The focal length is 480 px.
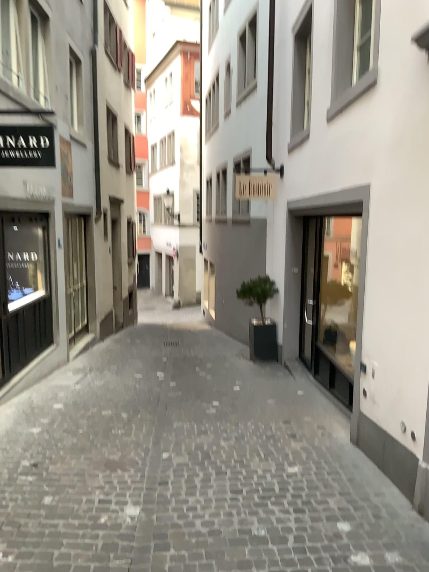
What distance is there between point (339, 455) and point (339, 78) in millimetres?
3410

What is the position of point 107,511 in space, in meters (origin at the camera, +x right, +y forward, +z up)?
(-0.69, 3.05, -1.45)

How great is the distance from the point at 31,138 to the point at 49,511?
10.5ft

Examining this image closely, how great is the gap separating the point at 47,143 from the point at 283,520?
12.4 ft

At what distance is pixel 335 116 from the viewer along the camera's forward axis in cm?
460

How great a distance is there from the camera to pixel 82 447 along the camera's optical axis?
4102mm

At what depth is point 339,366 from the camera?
476cm

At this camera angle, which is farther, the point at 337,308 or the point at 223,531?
the point at 337,308

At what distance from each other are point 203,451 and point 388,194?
2533 millimetres

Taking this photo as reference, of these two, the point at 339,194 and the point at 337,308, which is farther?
the point at 337,308

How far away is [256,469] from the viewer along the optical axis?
3.66 m

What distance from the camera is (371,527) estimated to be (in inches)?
112

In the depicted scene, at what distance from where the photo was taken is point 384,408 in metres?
3.59

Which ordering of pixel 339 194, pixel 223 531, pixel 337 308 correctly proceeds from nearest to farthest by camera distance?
pixel 223 531, pixel 339 194, pixel 337 308

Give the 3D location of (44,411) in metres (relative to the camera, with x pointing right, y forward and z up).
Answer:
(-1.77, 4.97, -1.32)

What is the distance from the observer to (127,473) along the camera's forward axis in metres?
3.62

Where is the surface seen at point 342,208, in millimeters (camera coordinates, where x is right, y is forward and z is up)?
(1189, 4496, 720)

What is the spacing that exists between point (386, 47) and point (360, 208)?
1233 mm

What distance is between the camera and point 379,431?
11.9 feet

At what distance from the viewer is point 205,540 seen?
108 inches

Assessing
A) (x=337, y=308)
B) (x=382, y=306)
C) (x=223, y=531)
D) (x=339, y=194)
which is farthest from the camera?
(x=337, y=308)

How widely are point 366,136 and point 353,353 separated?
6.07ft

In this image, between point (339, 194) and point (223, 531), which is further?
point (339, 194)
